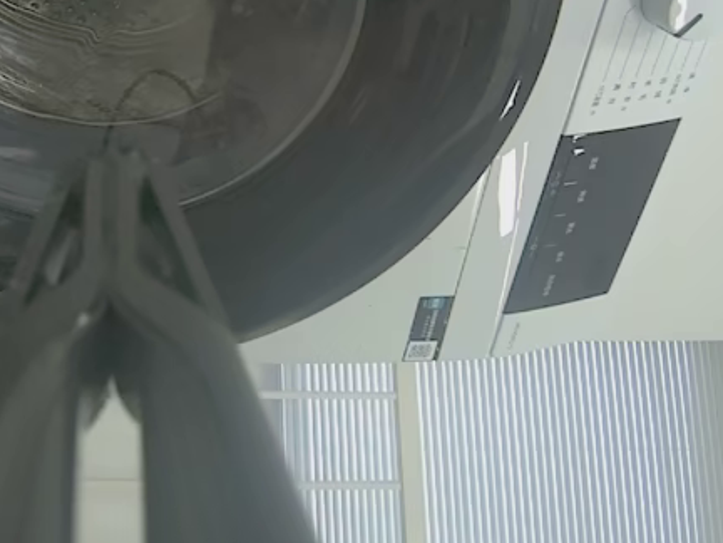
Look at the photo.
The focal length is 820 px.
[INFO] the surface at (x=459, y=71) depth: 443 mm
[INFO] the surface at (x=250, y=320) depth: 523 mm
[INFO] the surface at (x=245, y=123) depth: 488 mm
[INFO] the surface at (x=384, y=347) depth: 624 mm
[INFO] the surface at (x=389, y=230) depth: 500 mm
[INFO] the surface at (x=278, y=260) depth: 509 mm
[INFO] the surface at (x=384, y=347)–the surface at (x=250, y=320) distance: 132 mm
[INFO] the surface at (x=618, y=279) depth estimate: 670 mm
